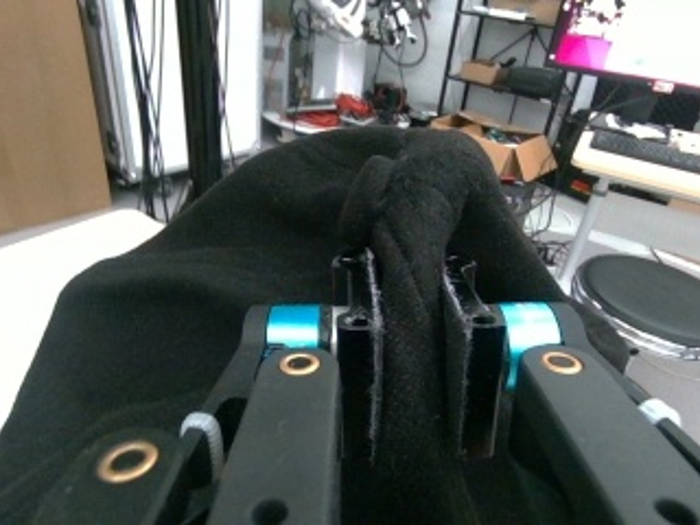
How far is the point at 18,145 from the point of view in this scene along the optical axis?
1.67 meters

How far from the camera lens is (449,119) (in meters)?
2.76

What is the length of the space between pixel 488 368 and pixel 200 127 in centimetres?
139.3

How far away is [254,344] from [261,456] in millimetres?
29

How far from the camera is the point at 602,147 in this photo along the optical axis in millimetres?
1278

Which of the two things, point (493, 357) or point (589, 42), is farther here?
point (589, 42)

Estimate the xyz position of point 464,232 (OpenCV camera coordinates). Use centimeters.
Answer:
(3.0, -0.8, 12.4)

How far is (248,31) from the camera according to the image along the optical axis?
230.5cm

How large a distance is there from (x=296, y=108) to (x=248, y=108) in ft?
1.37

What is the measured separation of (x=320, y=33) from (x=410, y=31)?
61.0cm

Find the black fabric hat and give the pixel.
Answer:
(215, 272)

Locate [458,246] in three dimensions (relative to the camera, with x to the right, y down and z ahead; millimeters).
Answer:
(28, -4, 125)

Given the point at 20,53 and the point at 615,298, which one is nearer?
the point at 615,298

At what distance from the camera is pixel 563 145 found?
265.2cm

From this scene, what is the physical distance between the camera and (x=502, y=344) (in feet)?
0.26

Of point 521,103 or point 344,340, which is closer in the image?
point 344,340

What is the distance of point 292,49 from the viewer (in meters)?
2.75

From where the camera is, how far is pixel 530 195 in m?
1.80
